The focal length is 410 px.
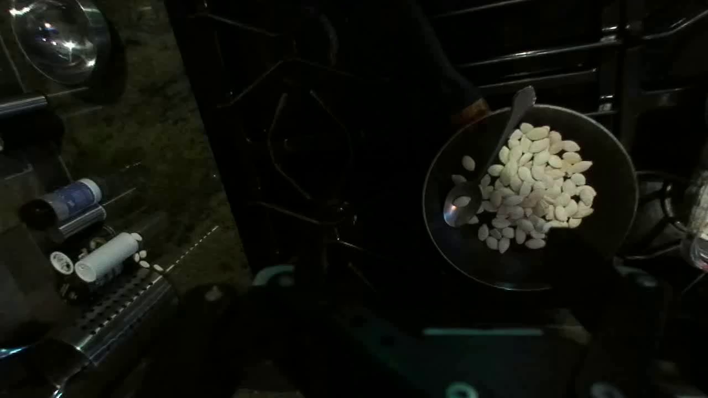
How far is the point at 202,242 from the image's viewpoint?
0.650 m

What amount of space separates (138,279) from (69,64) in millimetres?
356

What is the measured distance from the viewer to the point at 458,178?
0.447m

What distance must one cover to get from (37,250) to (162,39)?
0.442 meters

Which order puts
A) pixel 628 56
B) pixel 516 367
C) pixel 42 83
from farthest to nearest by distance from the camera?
pixel 42 83
pixel 628 56
pixel 516 367

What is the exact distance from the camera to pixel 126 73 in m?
0.553

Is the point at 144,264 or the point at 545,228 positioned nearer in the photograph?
the point at 545,228

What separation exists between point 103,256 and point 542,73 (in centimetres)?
67.3

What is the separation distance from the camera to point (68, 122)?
0.609 meters

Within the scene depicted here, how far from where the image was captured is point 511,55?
41.1cm

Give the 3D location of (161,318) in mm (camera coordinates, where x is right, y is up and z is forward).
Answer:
(-337, -205, 704)

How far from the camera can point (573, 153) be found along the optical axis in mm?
409

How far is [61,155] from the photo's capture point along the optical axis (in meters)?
0.639

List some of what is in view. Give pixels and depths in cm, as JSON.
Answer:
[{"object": "pan", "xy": [614, 166], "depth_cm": 39.0}, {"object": "spoon", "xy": [462, 205], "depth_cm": 45.3}]

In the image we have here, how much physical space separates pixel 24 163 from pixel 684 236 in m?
0.890

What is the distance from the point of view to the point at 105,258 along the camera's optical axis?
2.127ft

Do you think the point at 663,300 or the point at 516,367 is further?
the point at 663,300

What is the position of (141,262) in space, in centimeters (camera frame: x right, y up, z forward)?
(-37.1, -10.6, 70.0)
